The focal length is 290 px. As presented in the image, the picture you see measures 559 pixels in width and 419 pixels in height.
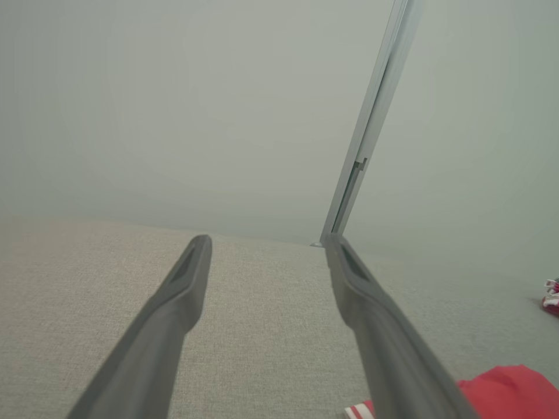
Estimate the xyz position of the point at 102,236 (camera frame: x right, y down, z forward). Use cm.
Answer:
(-25.5, 4.0, 40.6)

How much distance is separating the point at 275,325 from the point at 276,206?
490 mm

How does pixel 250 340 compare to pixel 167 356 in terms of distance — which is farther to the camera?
pixel 250 340

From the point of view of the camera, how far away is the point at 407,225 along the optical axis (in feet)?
2.89

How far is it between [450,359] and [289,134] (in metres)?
0.55

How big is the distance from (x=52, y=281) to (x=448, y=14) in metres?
0.92

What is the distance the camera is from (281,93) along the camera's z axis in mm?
666

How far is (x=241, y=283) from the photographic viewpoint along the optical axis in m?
0.36

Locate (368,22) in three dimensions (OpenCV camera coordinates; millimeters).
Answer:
(200, -422, 639)

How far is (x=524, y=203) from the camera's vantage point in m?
0.90

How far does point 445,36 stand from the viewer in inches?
27.07

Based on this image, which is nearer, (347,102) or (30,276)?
(30,276)

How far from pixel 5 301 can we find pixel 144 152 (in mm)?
462

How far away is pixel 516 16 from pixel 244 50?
0.68 meters

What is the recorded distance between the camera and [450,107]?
0.76m

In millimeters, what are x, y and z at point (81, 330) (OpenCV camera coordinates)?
(-175, 108, 247)

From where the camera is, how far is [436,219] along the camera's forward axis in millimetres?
885

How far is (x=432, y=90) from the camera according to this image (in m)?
0.73

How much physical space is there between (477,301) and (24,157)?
938mm

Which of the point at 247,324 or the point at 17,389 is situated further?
the point at 247,324

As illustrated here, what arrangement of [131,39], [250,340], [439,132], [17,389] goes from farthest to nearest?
[439,132], [131,39], [250,340], [17,389]

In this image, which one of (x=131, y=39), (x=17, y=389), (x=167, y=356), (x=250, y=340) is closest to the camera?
(x=167, y=356)

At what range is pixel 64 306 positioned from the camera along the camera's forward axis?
0.27 metres
